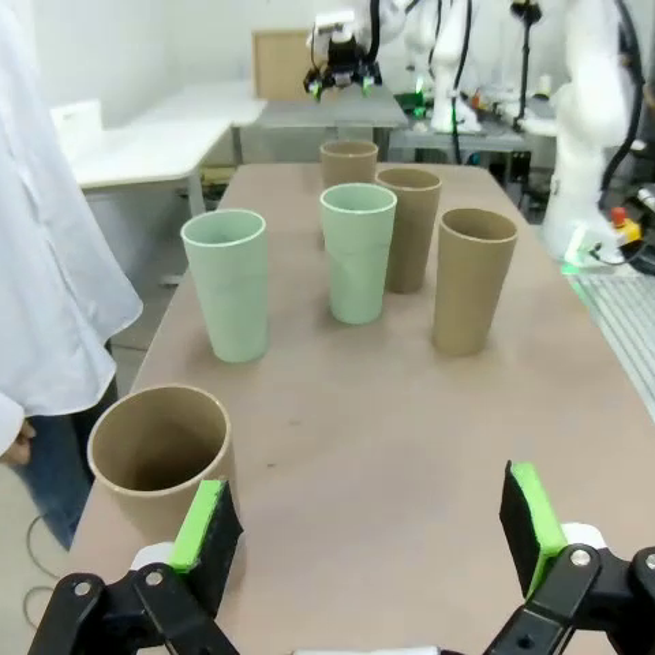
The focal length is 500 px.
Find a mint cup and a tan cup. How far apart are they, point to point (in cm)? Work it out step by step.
Mint cup: pixel (229, 289), depth ≈ 50.4 cm
Tan cup: pixel (467, 326), depth ≈ 54.6 cm
Gap across the image ≈ 26.3 cm
Depth gap = 54.6 - 50.4 = 4.2 cm
Total distance = sqrt(gap across the image^2 + depth gap^2) = sqrt(26.3^2 + 4.2^2) = 26.6 cm
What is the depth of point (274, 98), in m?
2.284
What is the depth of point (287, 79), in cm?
222.4
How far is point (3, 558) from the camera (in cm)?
120.3
